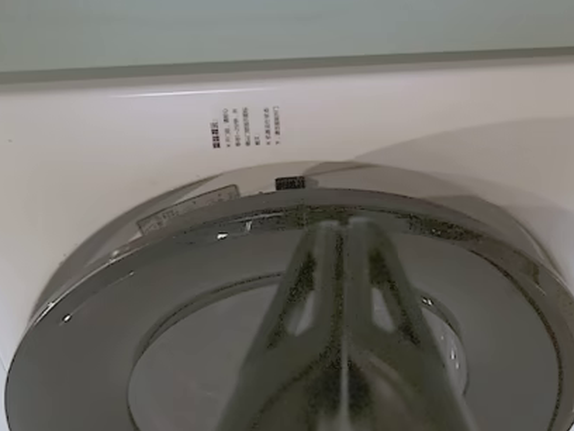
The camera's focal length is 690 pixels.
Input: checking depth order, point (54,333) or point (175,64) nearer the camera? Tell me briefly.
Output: Point (175,64) is closer to the camera.
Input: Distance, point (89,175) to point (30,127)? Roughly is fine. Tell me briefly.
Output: I'd say 0.05 m.
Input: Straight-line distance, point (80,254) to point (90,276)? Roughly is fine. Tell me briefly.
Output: That's roughly 0.04 m.
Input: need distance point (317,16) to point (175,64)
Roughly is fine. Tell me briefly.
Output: 0.09 m or so.
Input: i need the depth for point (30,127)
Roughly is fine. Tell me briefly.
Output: 0.45 m or so.
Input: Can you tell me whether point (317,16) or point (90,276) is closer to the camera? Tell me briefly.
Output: Point (317,16), by the look of it.
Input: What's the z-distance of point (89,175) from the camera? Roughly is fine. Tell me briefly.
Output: It's roughly 0.47 m from the lens.
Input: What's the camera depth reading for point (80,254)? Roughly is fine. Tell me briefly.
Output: The depth is 0.51 m.
